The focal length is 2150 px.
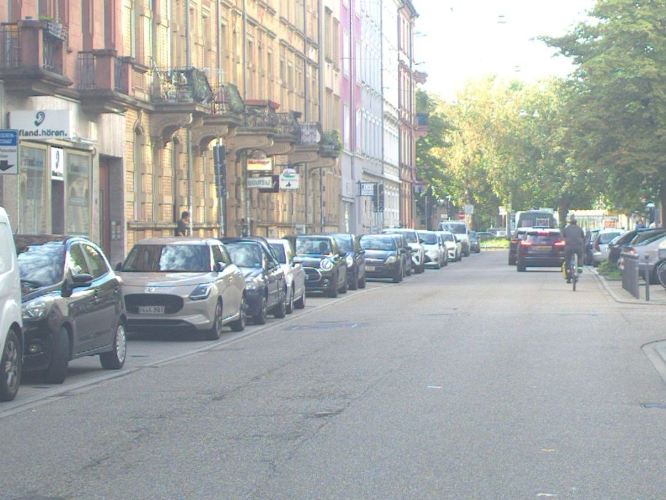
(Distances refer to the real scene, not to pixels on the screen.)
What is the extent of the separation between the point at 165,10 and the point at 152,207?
16.2ft

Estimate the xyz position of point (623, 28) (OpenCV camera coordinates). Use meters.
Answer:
(8.81, -6.67, 64.97)

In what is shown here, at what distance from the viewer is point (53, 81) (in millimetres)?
37916

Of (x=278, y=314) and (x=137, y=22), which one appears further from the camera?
(x=137, y=22)

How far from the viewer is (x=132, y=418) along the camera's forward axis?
56.5 ft

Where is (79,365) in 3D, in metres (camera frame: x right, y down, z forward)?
(-2.57, 1.16, 21.80)

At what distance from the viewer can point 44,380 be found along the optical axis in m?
21.8

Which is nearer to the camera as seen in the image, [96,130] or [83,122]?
[83,122]

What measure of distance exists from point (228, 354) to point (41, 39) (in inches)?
506

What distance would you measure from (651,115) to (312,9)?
63.9ft

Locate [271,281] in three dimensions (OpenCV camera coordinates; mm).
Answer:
(-1025, 534, 35829)

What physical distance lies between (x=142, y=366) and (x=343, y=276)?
24.8m

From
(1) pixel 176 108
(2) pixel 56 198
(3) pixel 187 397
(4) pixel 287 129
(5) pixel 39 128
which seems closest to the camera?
(3) pixel 187 397

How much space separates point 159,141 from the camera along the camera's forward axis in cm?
5071

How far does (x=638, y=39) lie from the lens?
207ft

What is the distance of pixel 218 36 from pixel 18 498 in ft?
154

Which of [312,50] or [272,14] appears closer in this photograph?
[272,14]

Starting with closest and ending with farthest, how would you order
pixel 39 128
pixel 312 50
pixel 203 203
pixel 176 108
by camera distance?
pixel 39 128 < pixel 176 108 < pixel 203 203 < pixel 312 50

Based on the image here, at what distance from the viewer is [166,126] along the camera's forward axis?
2007 inches

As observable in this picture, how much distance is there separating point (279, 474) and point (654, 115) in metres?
52.1

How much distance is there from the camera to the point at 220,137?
2302 inches

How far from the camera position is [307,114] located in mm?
77868

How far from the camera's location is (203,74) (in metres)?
52.2
